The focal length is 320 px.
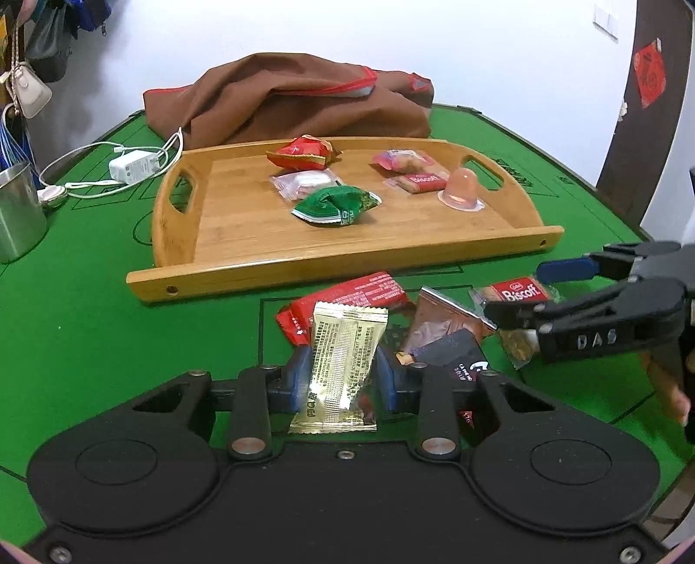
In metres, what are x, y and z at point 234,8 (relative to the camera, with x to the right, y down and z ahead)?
(-0.283, -0.675, 0.576)

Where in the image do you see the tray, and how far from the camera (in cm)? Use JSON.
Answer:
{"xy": [242, 268], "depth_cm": 19.8}

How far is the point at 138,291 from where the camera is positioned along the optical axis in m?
0.185

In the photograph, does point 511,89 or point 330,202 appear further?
point 511,89

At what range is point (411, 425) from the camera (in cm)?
14.8

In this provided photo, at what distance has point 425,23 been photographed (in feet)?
2.201

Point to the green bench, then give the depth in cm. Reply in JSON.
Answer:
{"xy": [86, 329], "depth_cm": 17.5}

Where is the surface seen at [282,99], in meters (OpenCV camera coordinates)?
(-0.081, -0.224, 0.369)

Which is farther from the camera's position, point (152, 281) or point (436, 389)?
point (152, 281)

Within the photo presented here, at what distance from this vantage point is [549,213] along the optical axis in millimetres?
361

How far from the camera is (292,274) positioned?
0.214m

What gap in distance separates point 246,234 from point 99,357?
0.489 ft

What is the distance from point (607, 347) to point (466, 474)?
0.398ft

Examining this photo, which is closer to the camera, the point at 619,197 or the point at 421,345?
the point at 421,345

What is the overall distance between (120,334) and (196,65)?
80.0 cm

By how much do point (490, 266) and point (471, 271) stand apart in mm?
24

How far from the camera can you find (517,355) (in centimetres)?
18.5

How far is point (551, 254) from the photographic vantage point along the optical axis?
0.935 ft

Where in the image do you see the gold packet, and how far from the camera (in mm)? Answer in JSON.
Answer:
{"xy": [343, 359], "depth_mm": 145}

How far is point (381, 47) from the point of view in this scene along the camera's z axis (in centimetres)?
71.1
